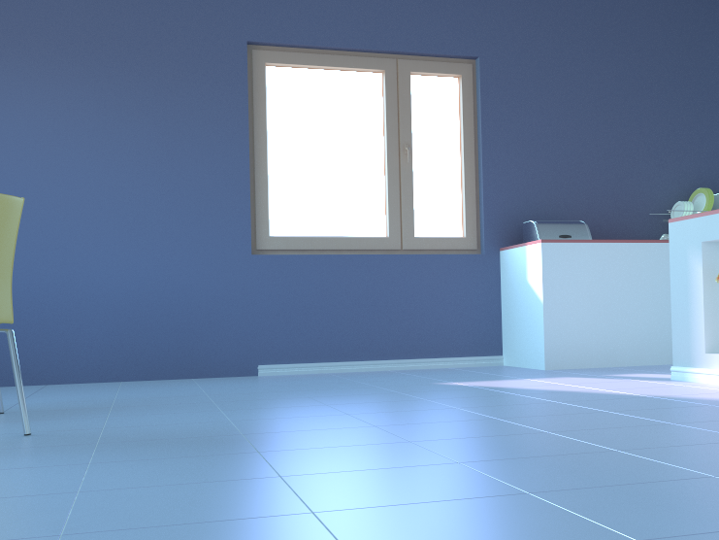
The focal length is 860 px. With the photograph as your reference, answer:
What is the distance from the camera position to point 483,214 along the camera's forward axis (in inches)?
216

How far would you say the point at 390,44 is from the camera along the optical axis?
5392 millimetres

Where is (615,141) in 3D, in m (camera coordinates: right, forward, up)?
(1.72, 5.73, 0.86)

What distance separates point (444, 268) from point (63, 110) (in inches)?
94.3

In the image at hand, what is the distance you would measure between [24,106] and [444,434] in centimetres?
355

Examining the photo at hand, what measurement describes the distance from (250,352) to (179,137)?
4.28 ft

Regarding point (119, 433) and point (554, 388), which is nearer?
point (119, 433)

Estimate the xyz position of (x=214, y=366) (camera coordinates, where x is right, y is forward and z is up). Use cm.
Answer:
(-84, 501, -56)

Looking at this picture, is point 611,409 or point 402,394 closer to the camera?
point 611,409

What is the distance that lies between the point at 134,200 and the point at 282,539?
157 inches

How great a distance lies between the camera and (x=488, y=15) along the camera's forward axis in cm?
556

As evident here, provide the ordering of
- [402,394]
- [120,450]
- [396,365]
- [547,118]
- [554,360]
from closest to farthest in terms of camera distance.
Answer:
[120,450] < [402,394] < [554,360] < [396,365] < [547,118]

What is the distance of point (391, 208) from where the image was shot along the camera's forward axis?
5.37 metres

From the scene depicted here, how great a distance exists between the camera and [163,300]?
16.3 ft

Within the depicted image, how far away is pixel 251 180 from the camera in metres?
5.20

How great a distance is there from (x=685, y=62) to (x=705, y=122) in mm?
438

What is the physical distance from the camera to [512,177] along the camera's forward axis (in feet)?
18.2

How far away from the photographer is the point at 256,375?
5068 mm

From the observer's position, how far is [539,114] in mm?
5609

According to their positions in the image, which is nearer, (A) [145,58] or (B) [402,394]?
(B) [402,394]

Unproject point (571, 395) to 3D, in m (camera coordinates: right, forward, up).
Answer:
(0.83, 3.29, -0.49)

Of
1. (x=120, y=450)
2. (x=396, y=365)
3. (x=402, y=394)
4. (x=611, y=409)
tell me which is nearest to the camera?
(x=120, y=450)

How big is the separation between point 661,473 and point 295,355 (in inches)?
142
